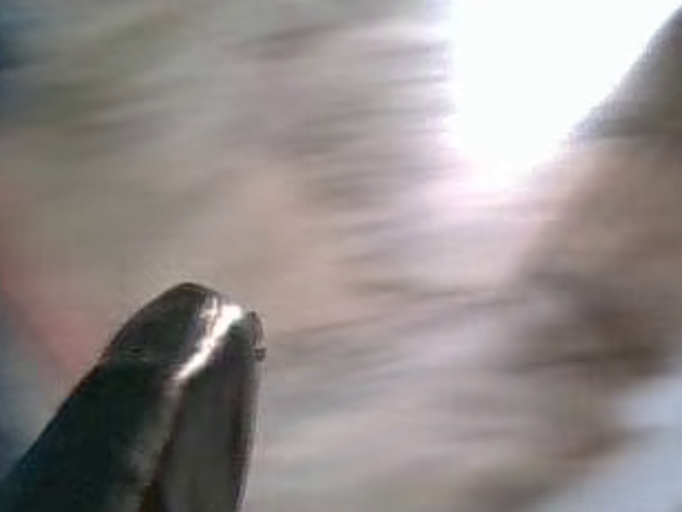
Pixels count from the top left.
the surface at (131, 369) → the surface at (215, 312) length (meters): 0.017
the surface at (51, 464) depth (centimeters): 6.7
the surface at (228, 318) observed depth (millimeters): 96
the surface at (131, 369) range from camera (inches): 3.1
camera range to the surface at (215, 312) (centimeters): 9.5
